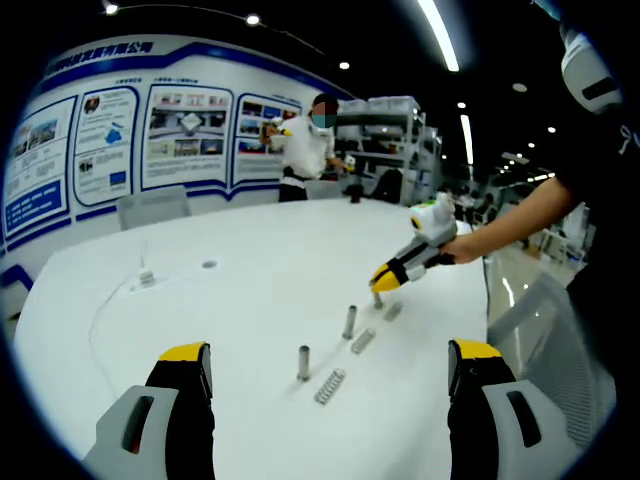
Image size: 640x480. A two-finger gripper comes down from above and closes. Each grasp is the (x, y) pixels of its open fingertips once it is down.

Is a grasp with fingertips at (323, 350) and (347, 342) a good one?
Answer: No

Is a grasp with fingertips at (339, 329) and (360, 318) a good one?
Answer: Yes

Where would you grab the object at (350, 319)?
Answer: [[339, 321], [360, 326]]

